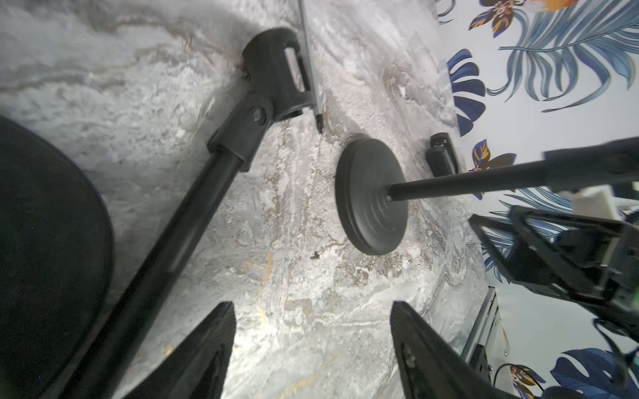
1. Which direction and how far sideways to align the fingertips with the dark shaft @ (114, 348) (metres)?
Left 0.075 m
